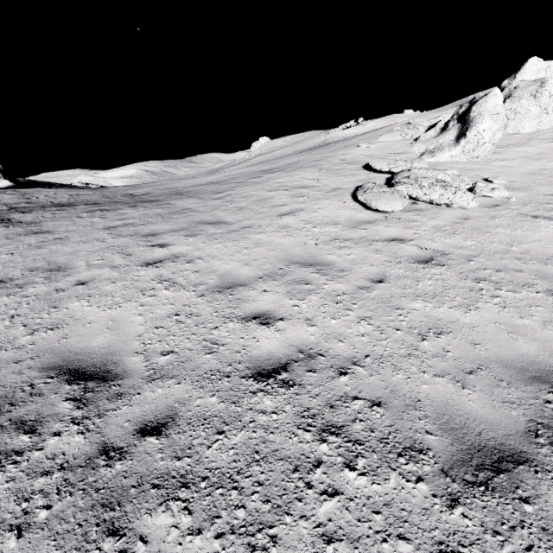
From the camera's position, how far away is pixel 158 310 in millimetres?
4664

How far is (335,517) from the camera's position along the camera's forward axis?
6.86 ft

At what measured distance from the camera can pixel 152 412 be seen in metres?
2.98

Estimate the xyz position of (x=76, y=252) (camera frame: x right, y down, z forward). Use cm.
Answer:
(-520, -62, 718)

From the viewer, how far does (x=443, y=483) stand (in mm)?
2254

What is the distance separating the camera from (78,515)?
2182 mm

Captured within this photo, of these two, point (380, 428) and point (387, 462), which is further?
point (380, 428)

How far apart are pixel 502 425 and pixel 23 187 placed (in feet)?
114

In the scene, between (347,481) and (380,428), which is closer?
(347,481)

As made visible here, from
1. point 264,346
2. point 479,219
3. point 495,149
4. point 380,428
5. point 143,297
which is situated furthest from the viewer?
point 495,149

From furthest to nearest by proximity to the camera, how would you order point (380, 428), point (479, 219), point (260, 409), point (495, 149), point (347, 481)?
point (495, 149), point (479, 219), point (260, 409), point (380, 428), point (347, 481)

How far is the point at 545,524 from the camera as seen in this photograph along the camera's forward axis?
1.99 metres

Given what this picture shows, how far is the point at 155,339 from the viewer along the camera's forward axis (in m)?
4.07

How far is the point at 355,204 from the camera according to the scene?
8.59 metres

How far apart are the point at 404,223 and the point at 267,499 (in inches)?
272

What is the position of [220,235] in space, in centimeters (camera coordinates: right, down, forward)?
(-150, -110, 743)

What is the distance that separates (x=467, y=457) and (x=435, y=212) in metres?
6.83

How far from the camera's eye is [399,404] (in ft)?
9.58

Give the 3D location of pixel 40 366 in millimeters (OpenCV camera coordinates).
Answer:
(-3162, 1208, 3699)

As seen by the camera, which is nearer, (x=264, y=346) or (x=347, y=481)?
(x=347, y=481)

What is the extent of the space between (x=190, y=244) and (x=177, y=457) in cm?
531

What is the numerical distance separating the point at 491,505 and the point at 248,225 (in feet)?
23.4

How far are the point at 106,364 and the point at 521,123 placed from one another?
61.2 ft
